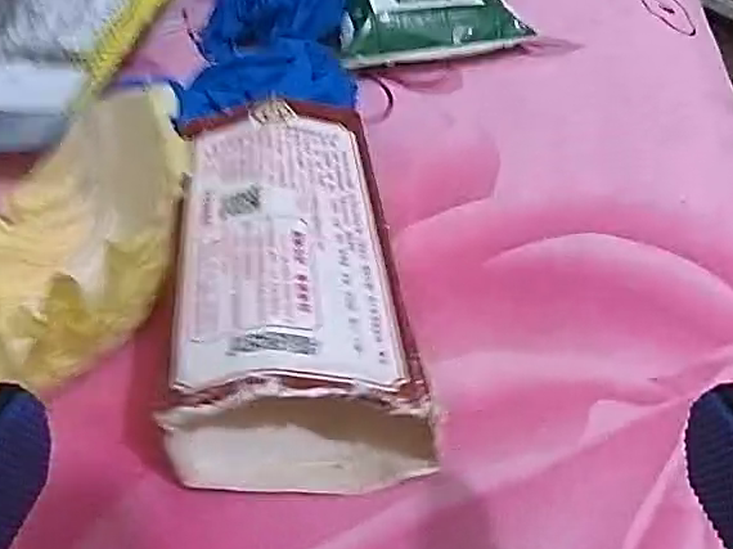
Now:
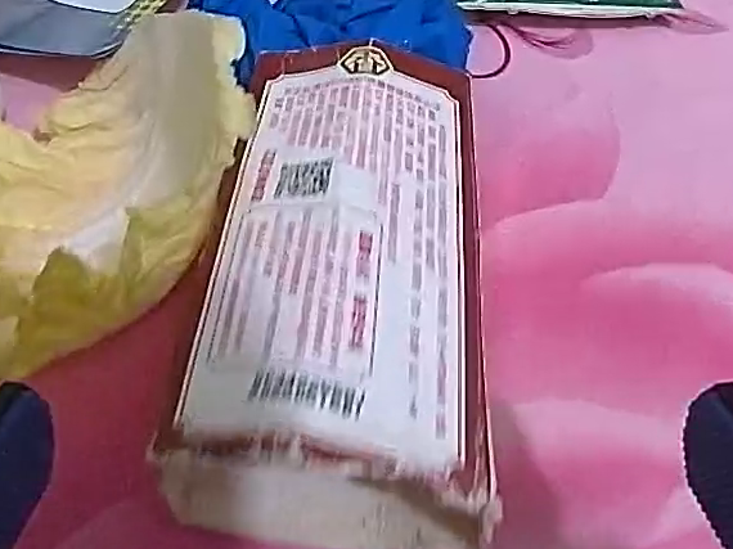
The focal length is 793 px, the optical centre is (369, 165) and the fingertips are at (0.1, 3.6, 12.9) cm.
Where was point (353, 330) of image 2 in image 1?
[300, 298]
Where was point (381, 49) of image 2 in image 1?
[283, 101]
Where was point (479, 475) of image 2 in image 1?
[421, 390]
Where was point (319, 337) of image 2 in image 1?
[275, 306]
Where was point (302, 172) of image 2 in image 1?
[237, 199]
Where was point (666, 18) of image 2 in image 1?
[524, 47]
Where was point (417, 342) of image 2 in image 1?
[352, 302]
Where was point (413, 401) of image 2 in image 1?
[357, 342]
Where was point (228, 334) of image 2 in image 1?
[201, 318]
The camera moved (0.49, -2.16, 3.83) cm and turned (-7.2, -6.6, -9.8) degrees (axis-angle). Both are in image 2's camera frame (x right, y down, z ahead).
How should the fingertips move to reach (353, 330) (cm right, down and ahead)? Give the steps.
In image 1: (300, 298)
Lens distortion: small
With the camera's turn undone = (300, 298) rotated by (7.2, 6.6, 9.8) degrees = (379, 191)
Disparity in y = 191 - 330 = -139 px
Pixels from centre = 191 - 165 = 26 px
Depth = (focal length · move down - pixels from centre · move ahead) / disparity = (793 · (-2.16) - 26 · 3.83) / (-139) = (-1712.88 - 99.58) / (-139) = -1812.46 / (-139) = 13.0 cm
Right of the camera = (x - centre x) · depth / focal length = (353 - 369) · 13.0 / 793 = -0.3 cm
Down from the camera = (y - centre y) · depth / focal length = (330 - 165) · 13.0 / 793 = 2.7 cm
Offset = (right, down, depth) - fingertips = (-0.3, 2.7, 13.0) - (0.1, 3.6, 12.9) = (-0.4, -0.9, 0.1) cm
Between the fingers? yes
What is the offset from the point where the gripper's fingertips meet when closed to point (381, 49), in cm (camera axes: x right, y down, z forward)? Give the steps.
In image 1: (283, 101)
Lens distortion: small
With the camera's turn undone = (283, 101) rotated by (7.2, 6.6, 9.8) degrees = (395, -6)
Disparity in y = -6 - 49 = -55 px
Pixels from centre = -6 - 165 = -171 px
Depth = (focal length · move down - pixels from centre · move ahead) / disparity = (793 · (-2.16) - (-171) · 3.83) / (-55) = (-1712.88 - (-654.93)) / (-55) = -1057.95 / (-55) = 19.2 cm
Right of the camera = (x - centre x) · depth / focal length = (381 - 369) · 19.2 / 793 = 0.3 cm
Down from the camera = (y - centre y) · depth / focal length = (49 - 165) · 19.2 / 793 = -2.8 cm
Offset = (right, down, depth) - fingertips = (0.3, -2.8, 19.2) - (0.1, 3.6, 12.9) = (0.2, -6.4, 6.3) cm
Between the fingers? no
